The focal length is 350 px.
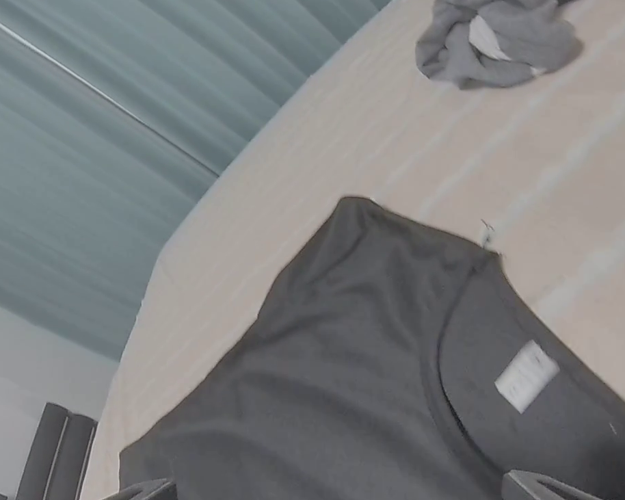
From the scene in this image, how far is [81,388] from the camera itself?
2.020m

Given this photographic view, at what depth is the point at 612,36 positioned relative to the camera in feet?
0.782

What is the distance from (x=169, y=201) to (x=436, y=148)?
5.060ft

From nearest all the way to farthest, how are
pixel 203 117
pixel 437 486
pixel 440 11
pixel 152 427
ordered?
1. pixel 437 486
2. pixel 440 11
3. pixel 152 427
4. pixel 203 117

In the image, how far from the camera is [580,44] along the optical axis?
265 millimetres

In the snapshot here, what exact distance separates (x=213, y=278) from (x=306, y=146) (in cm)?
30.4

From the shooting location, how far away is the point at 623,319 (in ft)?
0.445

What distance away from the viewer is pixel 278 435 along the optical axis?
0.876 feet

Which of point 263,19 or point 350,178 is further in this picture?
point 263,19

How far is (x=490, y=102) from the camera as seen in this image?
1.045 feet

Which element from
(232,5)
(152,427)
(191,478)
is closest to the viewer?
(191,478)

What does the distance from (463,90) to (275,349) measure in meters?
0.346

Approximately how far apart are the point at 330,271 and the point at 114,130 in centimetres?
152.2

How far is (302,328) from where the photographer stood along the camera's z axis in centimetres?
32.1

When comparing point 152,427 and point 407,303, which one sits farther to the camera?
point 152,427

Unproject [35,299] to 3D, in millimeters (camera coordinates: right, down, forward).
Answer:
(-1752, 254, 1890)

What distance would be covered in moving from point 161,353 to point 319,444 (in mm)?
526

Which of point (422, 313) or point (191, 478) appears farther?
point (191, 478)

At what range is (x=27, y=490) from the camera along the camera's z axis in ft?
4.385

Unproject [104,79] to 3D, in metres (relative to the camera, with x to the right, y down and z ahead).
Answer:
(-0.861, -0.734, 1.318)

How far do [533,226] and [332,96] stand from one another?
0.637 meters

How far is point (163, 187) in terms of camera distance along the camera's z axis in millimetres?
1610

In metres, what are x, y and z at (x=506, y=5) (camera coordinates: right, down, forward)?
(0.179, -0.240, 0.281)
